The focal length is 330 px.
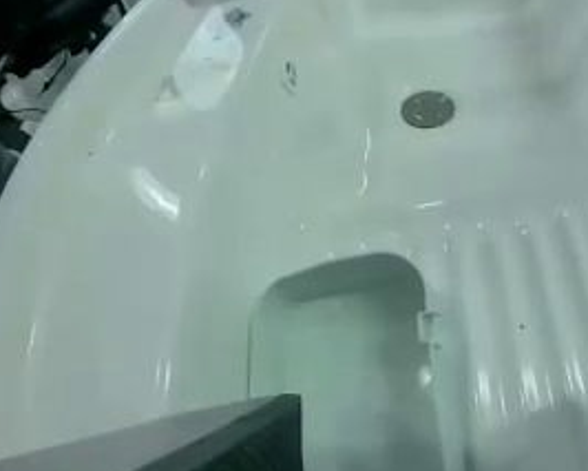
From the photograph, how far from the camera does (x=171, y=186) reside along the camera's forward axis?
0.514ft

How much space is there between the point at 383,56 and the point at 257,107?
0.807 ft

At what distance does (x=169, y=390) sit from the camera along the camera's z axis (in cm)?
11.6

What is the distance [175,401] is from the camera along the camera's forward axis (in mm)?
117

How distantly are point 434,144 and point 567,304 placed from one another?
0.789 feet

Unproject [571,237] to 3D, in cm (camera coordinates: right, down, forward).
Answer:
(8.9, 0.1, 8.4)

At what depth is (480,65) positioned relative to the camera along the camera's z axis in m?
0.304

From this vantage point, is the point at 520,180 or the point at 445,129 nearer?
the point at 520,180

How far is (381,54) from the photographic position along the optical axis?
0.366 m

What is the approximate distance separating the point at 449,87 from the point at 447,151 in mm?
89

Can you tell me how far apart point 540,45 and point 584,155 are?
167 mm

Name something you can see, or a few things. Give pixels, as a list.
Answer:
- clear plastic case [359,443]

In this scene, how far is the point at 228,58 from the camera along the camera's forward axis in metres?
0.201

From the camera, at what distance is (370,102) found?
1.108 ft

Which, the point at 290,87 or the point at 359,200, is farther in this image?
the point at 359,200

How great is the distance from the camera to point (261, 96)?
20.1 centimetres

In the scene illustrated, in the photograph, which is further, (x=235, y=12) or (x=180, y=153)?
(x=235, y=12)

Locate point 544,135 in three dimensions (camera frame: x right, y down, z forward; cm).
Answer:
(21.7, -9.6, 23.6)
